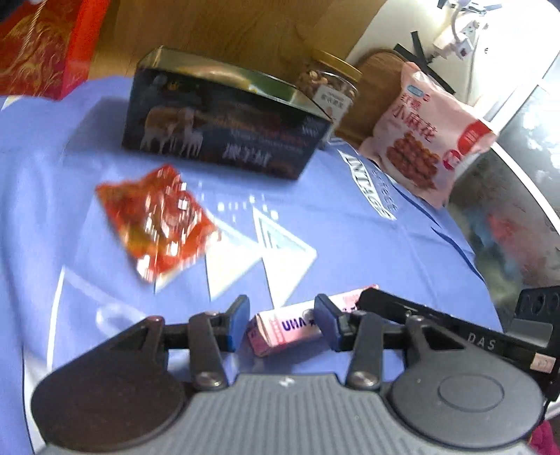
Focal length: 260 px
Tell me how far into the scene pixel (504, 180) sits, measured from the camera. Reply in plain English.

I'd say 49.2 cm.

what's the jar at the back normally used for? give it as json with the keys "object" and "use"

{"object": "jar", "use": "storing food or other small items"}

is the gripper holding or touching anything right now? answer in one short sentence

yes, it has a small pink and white item between its black fingers.

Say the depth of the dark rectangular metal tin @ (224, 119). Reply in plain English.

It's 21.3 cm away.

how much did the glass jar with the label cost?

can't tell from the photo

